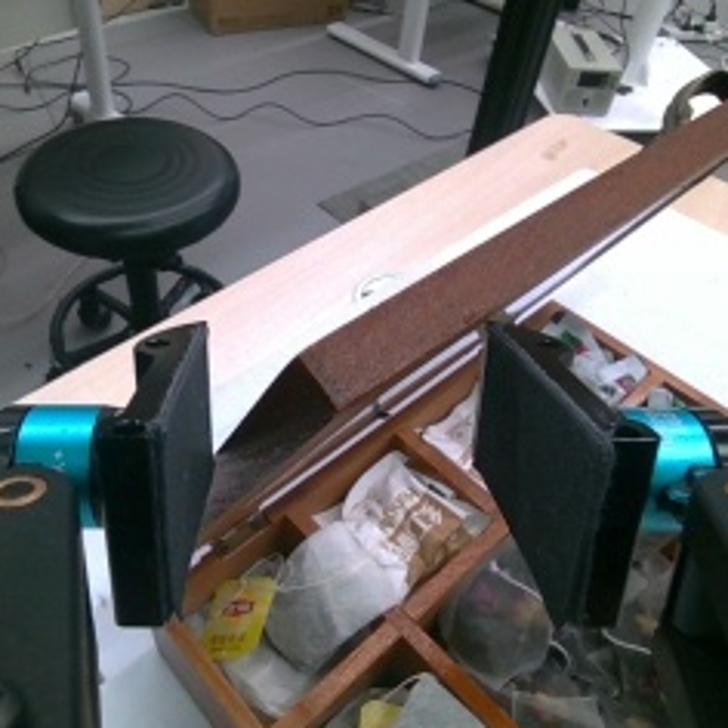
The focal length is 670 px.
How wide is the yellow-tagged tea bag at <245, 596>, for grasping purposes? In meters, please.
0.019 m.
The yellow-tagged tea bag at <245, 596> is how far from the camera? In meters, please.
0.247 m.
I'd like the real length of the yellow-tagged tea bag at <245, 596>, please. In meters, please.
0.029 m.
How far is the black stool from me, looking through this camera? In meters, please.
0.914 m.
